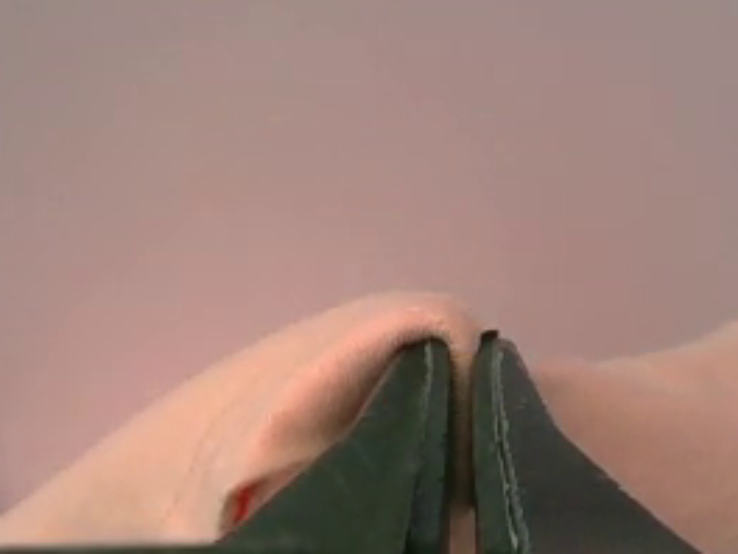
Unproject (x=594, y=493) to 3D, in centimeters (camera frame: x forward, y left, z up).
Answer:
(9.2, -1.9, -1.8)

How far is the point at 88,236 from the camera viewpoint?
58.2 cm

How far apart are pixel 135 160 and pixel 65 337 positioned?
14.0 cm

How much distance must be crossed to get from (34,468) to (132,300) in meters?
0.18

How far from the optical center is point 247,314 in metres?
0.61

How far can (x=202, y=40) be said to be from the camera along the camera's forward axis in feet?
1.62

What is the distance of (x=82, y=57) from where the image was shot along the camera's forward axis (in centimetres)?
50.4

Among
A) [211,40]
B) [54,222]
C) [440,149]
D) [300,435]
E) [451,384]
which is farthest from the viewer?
[54,222]

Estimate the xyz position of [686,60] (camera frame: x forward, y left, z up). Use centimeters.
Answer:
(48.7, -14.4, 9.9)

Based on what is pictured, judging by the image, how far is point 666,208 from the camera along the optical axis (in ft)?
1.79

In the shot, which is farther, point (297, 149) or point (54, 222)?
point (54, 222)

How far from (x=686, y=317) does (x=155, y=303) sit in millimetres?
292

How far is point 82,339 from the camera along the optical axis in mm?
637

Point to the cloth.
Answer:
(367, 373)

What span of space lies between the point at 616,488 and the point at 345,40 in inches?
16.42

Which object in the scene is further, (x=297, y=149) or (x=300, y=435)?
(x=297, y=149)

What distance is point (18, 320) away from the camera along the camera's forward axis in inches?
24.73

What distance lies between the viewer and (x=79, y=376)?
0.66 meters
